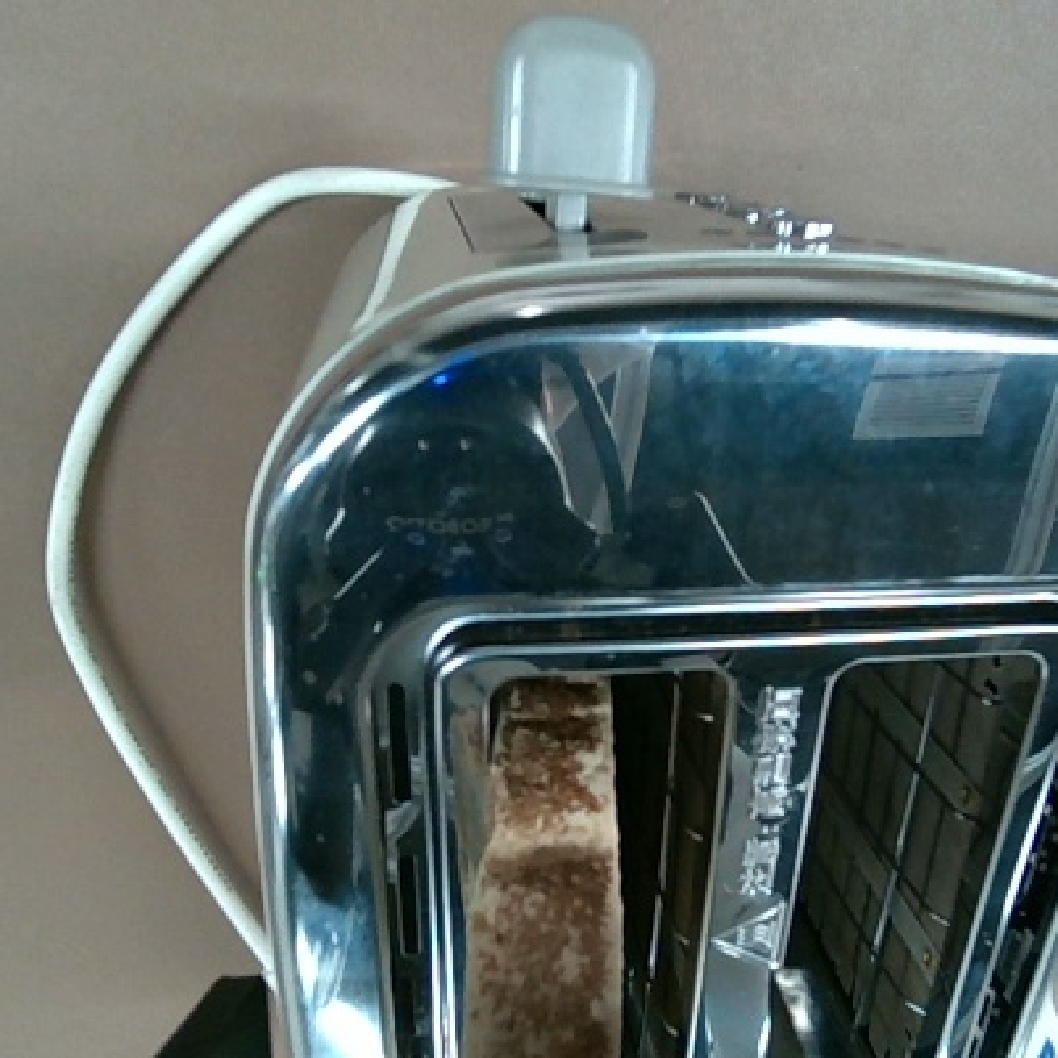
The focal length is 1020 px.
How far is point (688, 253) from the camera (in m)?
0.134
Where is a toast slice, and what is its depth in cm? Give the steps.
Location: (540, 1009)
Edges: (470, 960), (623, 963)
Size in pixels = sqrt((623 - 470)^2 + (963 - 960)^2) = 153 px
Physical size: about 1.9 cm
Depth = focal length * physical size / size in pixels = 1020 * 1.9 / 153 = 12.7 cm
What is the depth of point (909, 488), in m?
0.140
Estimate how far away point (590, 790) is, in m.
0.150
